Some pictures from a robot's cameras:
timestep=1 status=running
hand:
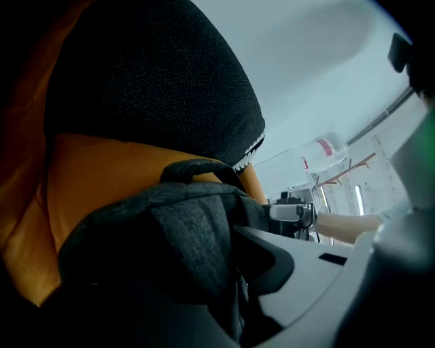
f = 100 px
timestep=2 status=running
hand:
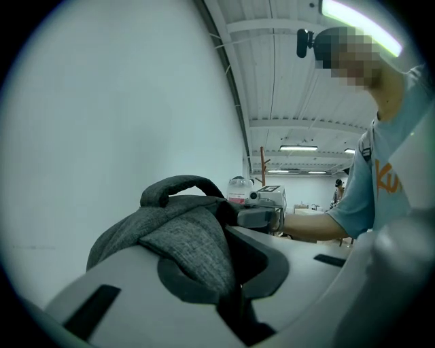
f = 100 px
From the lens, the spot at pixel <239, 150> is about 2.03 meters away.
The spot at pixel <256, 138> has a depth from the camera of 2.99 meters.
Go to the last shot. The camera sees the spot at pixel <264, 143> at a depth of 3.27 meters.
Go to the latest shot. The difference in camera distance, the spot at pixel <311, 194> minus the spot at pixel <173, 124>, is 4.05 meters.
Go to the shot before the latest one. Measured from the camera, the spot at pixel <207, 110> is 0.15 meters away.
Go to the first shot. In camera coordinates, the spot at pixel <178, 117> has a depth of 0.13 meters.
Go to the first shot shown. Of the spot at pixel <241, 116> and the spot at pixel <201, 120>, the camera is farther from the spot at pixel <241, 116>.
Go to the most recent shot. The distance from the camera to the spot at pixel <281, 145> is 3.19 meters.
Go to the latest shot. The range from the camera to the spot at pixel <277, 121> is 2.05 meters.
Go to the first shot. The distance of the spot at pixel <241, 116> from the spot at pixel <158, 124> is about 0.16 meters.
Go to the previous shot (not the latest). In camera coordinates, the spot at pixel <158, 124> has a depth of 0.12 meters.
